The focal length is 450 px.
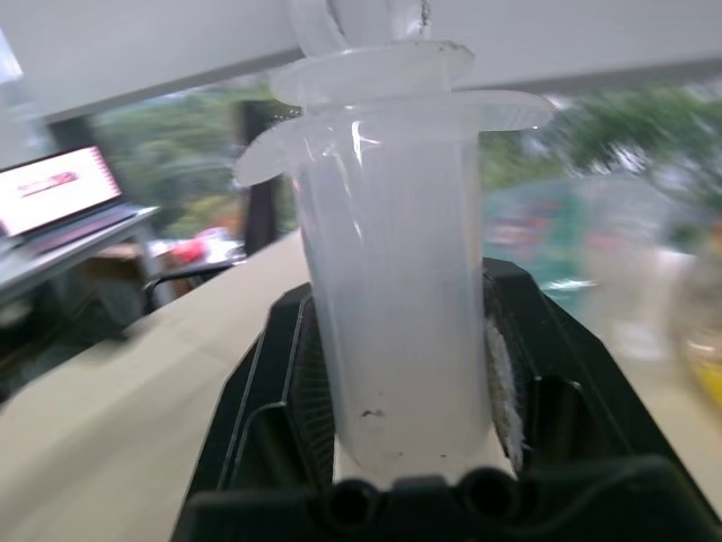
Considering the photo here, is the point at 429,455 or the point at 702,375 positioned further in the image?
the point at 702,375

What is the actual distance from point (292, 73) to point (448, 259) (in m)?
0.040

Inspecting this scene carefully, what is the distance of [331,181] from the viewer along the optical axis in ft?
0.232

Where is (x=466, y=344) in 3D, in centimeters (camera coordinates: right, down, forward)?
(1.9, 1.3, 7.7)

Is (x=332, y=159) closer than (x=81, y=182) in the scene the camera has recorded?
Yes

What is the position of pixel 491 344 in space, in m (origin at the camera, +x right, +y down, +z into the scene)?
(0.023, 0.013, 0.076)

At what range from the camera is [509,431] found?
0.067 m

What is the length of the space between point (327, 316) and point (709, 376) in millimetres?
325

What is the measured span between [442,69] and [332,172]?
2.5 cm

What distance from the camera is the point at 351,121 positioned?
2.64 inches

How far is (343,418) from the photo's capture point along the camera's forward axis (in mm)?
80

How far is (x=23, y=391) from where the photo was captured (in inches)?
18.15

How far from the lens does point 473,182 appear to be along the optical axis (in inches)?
2.85

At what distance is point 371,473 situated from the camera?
8.1 cm

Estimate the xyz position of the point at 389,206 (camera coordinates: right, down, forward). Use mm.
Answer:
(5, -10, 70)

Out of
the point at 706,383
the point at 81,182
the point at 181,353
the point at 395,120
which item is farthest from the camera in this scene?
the point at 81,182

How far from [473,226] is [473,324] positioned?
17mm

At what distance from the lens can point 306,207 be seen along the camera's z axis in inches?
2.91

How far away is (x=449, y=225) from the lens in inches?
2.85

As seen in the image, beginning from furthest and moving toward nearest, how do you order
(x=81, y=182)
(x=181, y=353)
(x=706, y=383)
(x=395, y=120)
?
(x=81, y=182) > (x=181, y=353) > (x=706, y=383) > (x=395, y=120)

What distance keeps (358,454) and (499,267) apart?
0.043m
